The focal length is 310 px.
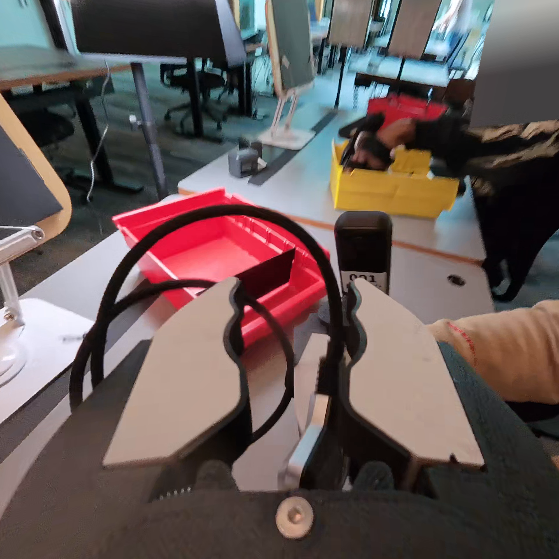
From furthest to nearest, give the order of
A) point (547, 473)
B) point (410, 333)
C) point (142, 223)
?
point (142, 223)
point (410, 333)
point (547, 473)

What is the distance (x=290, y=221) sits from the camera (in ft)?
0.46

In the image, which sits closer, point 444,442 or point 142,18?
point 444,442

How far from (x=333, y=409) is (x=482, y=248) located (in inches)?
27.61

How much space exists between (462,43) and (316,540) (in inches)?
188.43

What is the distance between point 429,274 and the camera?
62.6 centimetres

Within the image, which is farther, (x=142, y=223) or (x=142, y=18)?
(x=142, y=223)

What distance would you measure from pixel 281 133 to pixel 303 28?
0.31 meters

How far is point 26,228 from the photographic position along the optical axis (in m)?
0.37

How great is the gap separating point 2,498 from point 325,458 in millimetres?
358

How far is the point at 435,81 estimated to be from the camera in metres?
2.31

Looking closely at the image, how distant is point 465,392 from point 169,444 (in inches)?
2.70

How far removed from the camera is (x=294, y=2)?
1030 mm

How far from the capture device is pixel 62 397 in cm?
39.1

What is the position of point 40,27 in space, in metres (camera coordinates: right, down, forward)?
(-2.926, -3.080, 4.318)

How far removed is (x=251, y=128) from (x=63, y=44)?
2875mm

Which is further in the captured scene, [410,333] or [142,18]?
[142,18]

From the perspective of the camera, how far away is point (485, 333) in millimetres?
371

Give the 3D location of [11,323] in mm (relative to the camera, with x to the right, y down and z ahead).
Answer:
(-380, 66, 467)

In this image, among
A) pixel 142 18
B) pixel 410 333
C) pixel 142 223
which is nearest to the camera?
pixel 410 333

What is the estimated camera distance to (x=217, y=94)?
4.71m

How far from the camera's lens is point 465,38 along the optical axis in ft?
11.77

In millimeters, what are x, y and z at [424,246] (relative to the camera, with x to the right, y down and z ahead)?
(325, -71, 688)
